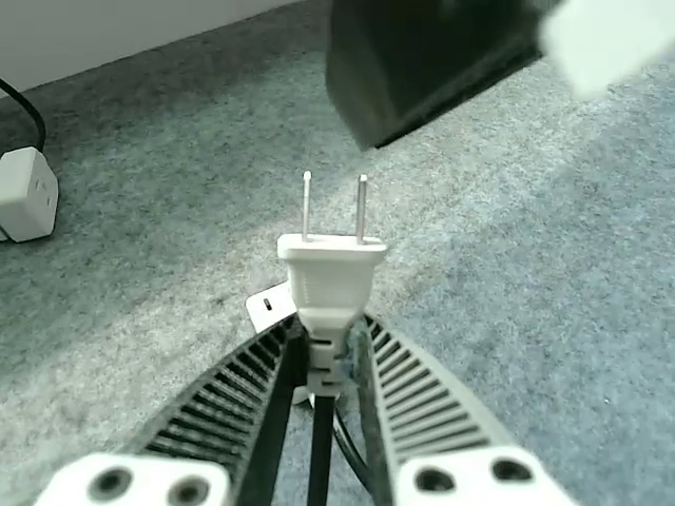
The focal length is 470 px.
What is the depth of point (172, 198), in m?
0.285
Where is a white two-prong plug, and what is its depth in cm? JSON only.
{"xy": [331, 268], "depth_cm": 11.8}
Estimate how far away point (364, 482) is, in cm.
17.9
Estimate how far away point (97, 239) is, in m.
0.261
